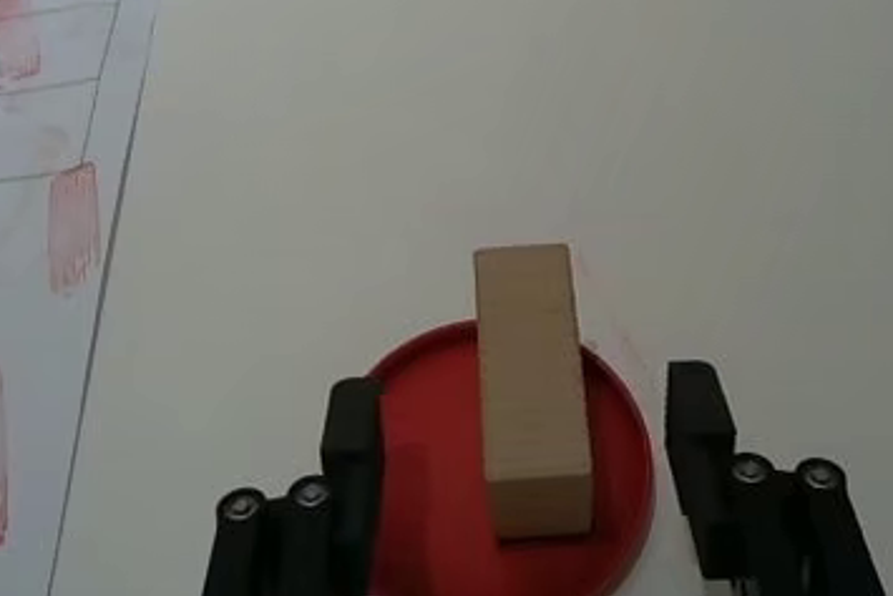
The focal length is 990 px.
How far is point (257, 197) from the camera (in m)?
0.254
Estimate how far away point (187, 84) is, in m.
0.276
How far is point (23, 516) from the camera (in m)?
0.207
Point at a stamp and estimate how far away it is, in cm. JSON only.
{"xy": [526, 388], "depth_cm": 17.0}
